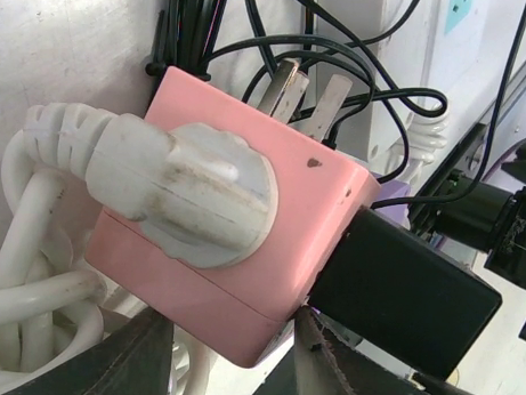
Discarding the one that sits lower in the picture, which of the black plug at <404, 290> or the white round plug at <194, 188> is kept? Answer: the white round plug
With the origin at the white round plug at <194, 188> and x increasing to the right in the image, is the black plug at <404, 290>'s x coordinate positive or negative? Answer: positive
If you extend the line from the black plug at <404, 290> through the pink socket cube at <296, 241> beyond the pink socket cube at <296, 241>, does it keep heading left or right horizontally? Answer: left
If the pink socket cube at <296, 241> were nudged slightly leftward in the image, would it get farther sideways from the white round plug at <194, 188>? Answer: no
